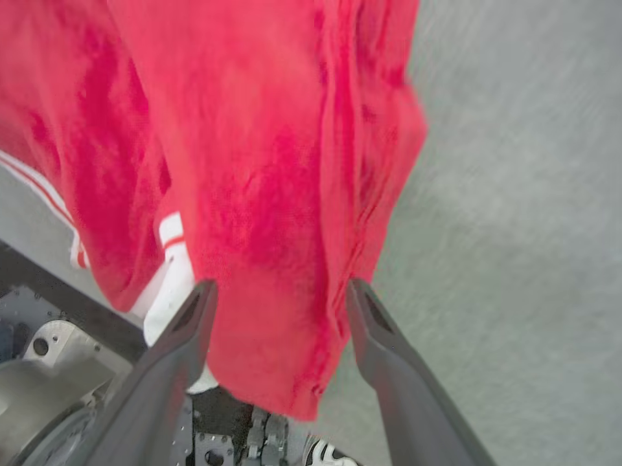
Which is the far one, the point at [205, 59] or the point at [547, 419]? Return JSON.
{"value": "point at [547, 419]"}
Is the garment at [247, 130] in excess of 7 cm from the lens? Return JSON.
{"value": true}
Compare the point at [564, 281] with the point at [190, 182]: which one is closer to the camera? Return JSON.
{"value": "point at [190, 182]"}
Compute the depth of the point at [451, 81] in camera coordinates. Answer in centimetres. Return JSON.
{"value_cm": 16.4}
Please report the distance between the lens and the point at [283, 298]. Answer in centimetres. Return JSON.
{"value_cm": 16.2}
